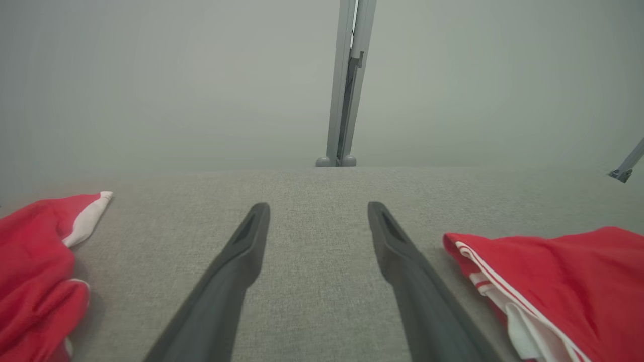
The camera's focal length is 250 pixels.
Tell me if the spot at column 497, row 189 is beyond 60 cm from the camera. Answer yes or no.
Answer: No
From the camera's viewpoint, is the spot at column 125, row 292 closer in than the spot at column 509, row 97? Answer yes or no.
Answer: Yes
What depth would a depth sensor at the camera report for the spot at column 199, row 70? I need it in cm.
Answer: Roughly 52.2 cm
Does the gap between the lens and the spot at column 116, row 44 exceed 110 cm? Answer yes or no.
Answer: No
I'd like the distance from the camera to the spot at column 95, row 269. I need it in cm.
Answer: Roughly 20.7 cm
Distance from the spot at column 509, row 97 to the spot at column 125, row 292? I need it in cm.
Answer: Roughly 85.8 cm
